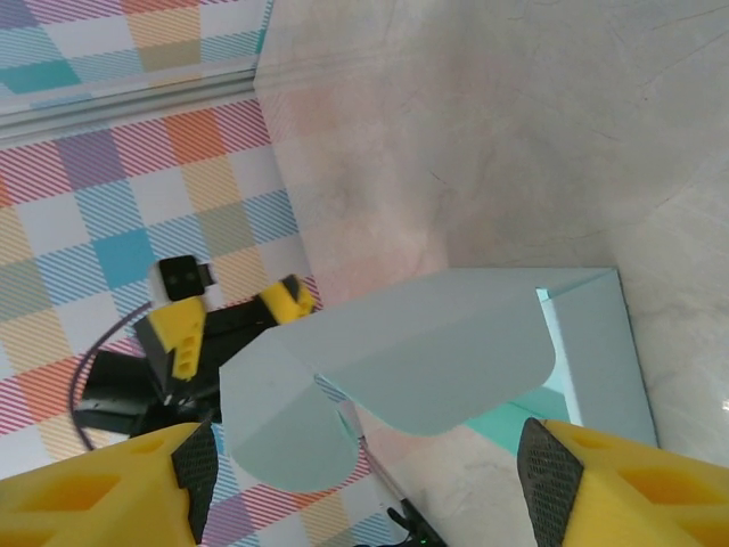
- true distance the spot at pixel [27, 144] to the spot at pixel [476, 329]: 83 centimeters.
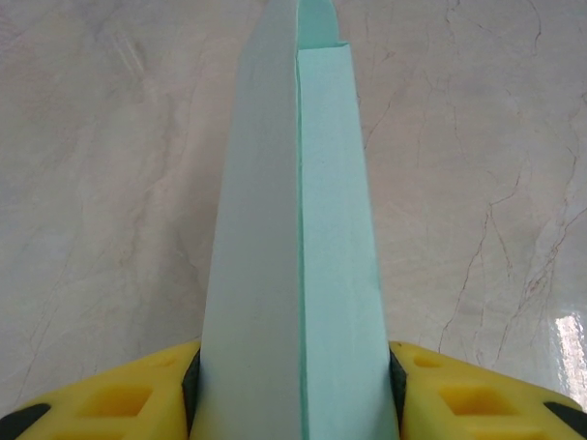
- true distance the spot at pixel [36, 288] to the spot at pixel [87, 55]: 24 centimeters.
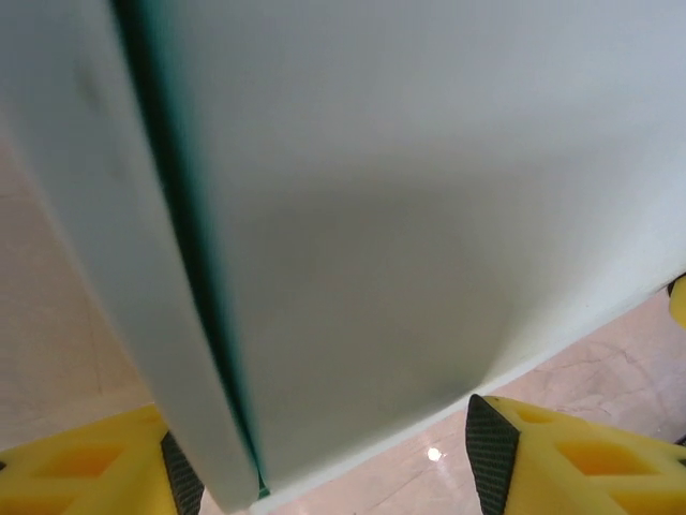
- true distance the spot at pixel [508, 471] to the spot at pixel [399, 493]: 11 centimeters.
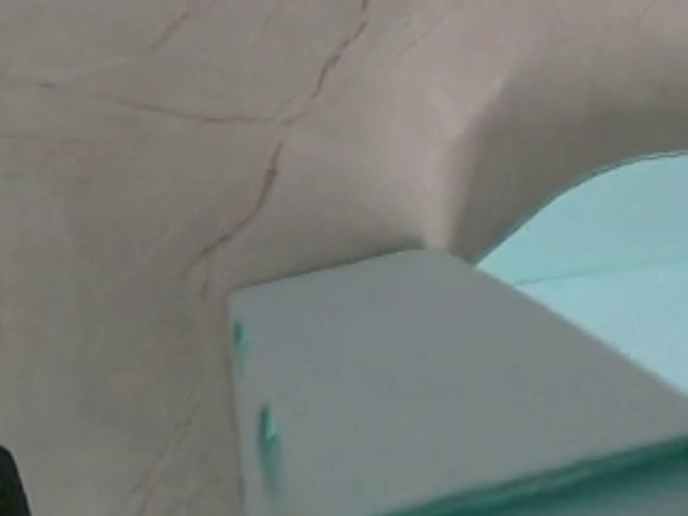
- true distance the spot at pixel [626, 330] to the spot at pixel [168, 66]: 11 centimeters.
